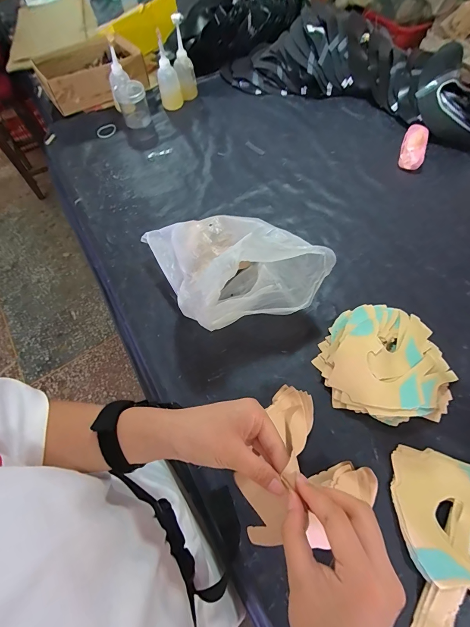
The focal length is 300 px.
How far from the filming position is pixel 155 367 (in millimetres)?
546

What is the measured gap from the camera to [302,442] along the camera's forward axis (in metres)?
0.437

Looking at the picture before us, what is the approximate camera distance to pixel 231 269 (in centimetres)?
42.7

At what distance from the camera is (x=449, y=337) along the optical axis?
22.14 inches

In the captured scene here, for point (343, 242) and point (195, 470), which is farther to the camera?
point (343, 242)

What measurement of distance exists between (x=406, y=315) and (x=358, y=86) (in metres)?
0.753

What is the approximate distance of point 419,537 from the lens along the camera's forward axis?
0.413m

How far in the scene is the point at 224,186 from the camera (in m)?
0.759

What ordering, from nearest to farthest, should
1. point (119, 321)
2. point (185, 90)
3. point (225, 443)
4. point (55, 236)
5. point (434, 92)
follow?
point (225, 443), point (119, 321), point (434, 92), point (185, 90), point (55, 236)

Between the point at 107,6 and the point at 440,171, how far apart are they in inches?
61.27

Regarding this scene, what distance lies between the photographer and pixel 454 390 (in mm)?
518

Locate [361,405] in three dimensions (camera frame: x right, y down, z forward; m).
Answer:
(0.209, 0.152, 0.490)

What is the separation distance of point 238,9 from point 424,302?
1027mm

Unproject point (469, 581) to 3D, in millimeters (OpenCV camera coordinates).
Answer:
(302, 345, 382)

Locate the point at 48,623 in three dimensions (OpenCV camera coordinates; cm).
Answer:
(-10.1, 16.7, 16.0)

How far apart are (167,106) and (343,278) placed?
0.770 meters

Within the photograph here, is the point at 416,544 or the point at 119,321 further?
the point at 119,321

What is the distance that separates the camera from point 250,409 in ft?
0.882

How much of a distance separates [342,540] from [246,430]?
10.2 cm

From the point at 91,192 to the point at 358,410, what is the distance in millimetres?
788

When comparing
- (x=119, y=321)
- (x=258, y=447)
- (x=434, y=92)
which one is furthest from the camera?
(x=434, y=92)

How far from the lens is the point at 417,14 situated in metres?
1.899

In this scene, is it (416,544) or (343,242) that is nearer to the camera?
(416,544)
